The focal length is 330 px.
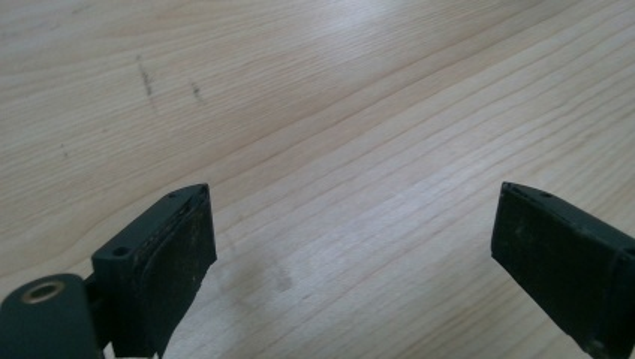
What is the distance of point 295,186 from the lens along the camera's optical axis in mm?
133

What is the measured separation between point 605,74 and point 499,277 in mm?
122

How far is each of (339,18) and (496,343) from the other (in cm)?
16.6

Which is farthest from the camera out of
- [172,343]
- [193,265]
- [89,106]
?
[89,106]

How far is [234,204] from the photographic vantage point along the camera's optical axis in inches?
5.12

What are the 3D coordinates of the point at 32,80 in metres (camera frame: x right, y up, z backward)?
(-0.142, 0.050, -0.161)

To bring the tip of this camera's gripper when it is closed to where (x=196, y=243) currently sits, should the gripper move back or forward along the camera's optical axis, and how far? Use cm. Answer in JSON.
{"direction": "back", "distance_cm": 3.0}

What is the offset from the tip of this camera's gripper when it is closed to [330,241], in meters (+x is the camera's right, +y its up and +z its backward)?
(-0.005, -0.017, -0.010)

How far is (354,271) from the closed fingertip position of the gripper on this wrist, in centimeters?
2.8

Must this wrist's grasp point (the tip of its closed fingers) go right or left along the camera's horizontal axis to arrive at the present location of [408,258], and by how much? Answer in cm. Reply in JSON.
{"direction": "right", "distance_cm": 2.3}

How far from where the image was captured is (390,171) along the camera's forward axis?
0.136m

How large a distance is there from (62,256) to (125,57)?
0.338 feet

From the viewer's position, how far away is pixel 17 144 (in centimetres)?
14.4

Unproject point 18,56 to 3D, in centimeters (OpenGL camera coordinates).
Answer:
(-15.5, 6.4, -16.9)

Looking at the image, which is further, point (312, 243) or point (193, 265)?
point (312, 243)

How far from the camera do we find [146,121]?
14.9 centimetres

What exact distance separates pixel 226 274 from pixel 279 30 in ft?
0.420

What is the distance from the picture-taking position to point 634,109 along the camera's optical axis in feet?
0.482

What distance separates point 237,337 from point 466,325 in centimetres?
7.7

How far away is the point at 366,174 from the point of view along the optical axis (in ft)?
0.444

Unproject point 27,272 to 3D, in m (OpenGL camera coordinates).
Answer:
(-0.107, -0.035, -0.119)

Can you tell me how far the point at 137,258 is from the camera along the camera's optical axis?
6.1cm

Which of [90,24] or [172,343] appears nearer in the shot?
[172,343]

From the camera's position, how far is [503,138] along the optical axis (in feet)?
0.465

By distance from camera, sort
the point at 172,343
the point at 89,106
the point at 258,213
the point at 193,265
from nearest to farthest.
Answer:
the point at 193,265 → the point at 172,343 → the point at 258,213 → the point at 89,106

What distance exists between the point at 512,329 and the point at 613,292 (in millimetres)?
57

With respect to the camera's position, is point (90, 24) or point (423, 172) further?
point (90, 24)
